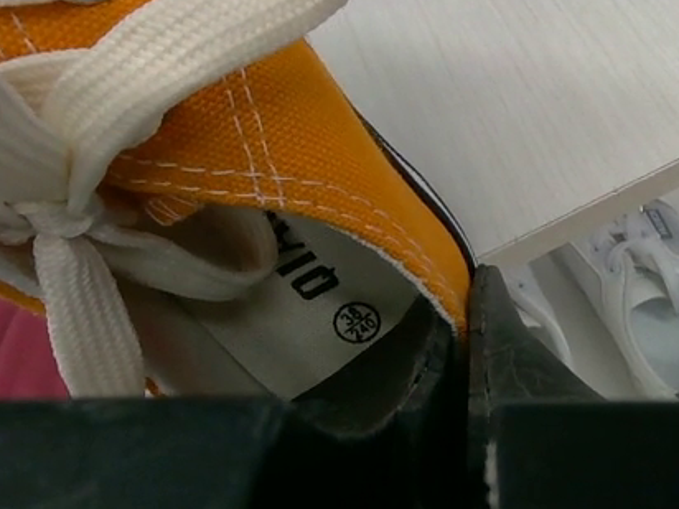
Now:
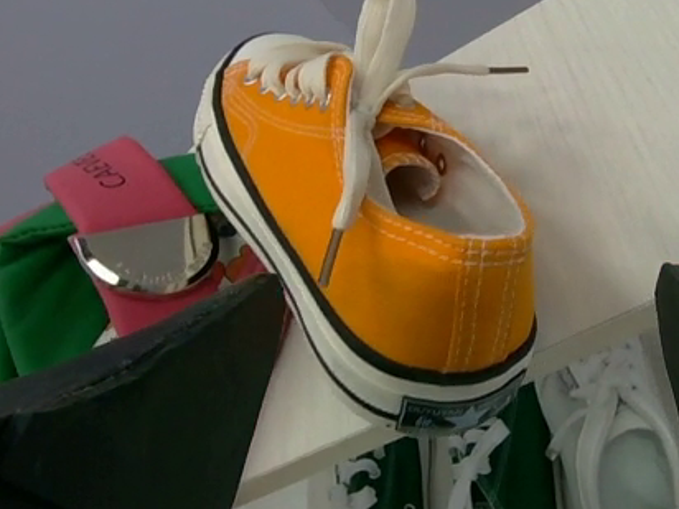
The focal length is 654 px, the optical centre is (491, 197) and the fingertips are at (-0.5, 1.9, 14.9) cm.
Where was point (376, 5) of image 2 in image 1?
out of view
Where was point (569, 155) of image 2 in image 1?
[519, 0]
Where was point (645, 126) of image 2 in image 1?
out of view
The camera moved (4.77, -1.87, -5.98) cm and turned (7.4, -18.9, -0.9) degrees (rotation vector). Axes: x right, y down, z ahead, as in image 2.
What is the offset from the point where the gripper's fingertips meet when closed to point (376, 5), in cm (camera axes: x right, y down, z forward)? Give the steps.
Match in image 1: out of view, so can't triangulate
Depth by eye ≈ 23.1 cm
Right of the camera = (x − centre x) × depth ÷ focal length = (376 − 491) × 23.1 ÷ 654 = -4.1 cm
Down from the camera = (y − centre y) × depth ÷ focal length = (5 − 197) × 23.1 ÷ 654 = -6.8 cm
Offset = (right, down, depth) − fingertips = (-4.1, -6.8, 23.1) − (-0.5, 1.9, 14.9) = (-3.6, -8.7, 8.2) cm
Is that point where the fingertips would close? no
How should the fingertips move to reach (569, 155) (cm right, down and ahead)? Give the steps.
Match in image 1: (519, 0)
Lens distortion: small
Corrected for the turn = (519, 0) rotated by (-7.4, 18.9, 0.9) degrees = (745, 81)
Disparity in x = 745 − 569 = 176 px
Pixels from centre = 745 − 491 = 254 px
Depth = (focal length × move right − pixels from centre × move ahead) ÷ disparity = (654 × 4.77 − 254 × (-5.98)) ÷ 176 = (3119.58 − (-1518.92)) ÷ 176 = 4638.5 ÷ 176 = 26.4 cm
Right of the camera = (x − centre x) × depth ÷ focal length = (569 − 491) × 26.4 ÷ 654 = 3.1 cm
Down from the camera = (y − centre y) × depth ÷ focal length = (155 − 197) × 26.4 ÷ 654 = -1.7 cm
Offset = (right, down, depth) − fingertips = (3.1, -1.7, 26.4) − (-0.5, 1.9, 14.9) = (3.6, -3.6, 11.5) cm
Is that point where the fingertips would close? no
